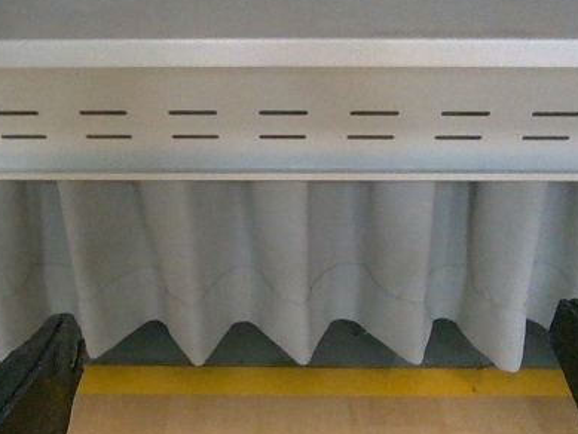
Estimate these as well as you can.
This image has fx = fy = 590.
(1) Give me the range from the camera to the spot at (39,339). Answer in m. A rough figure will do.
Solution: 0.09 m.
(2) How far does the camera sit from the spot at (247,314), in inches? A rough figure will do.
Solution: 31 in.
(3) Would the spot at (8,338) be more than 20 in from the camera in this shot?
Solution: Yes.
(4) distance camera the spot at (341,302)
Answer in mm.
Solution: 752 mm.
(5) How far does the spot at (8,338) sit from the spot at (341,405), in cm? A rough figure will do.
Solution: 43 cm.
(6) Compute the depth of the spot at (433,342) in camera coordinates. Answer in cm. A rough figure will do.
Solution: 80 cm.
